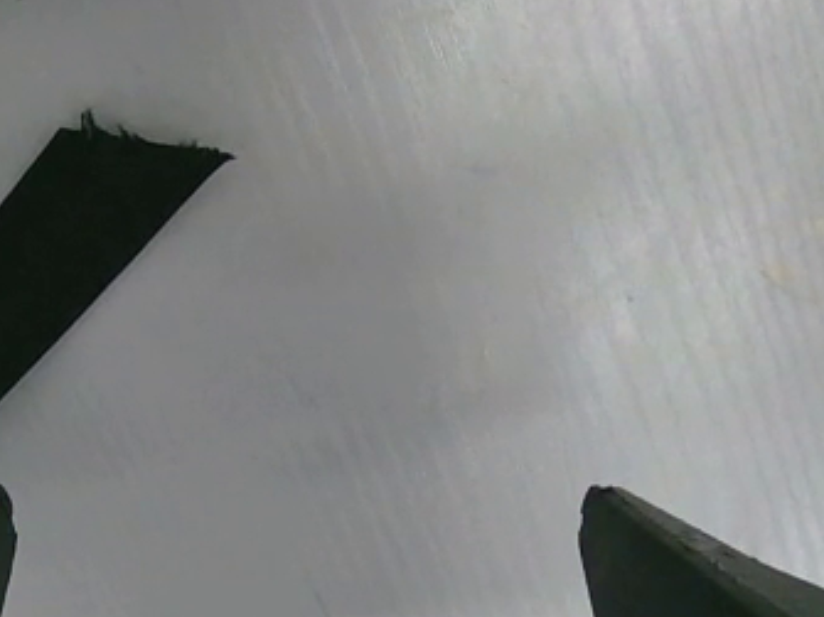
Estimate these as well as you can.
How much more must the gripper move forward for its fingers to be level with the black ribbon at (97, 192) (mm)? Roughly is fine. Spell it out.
Fifty-nine millimetres.

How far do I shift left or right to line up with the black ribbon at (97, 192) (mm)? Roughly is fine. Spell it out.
Thirty-six millimetres to the left.

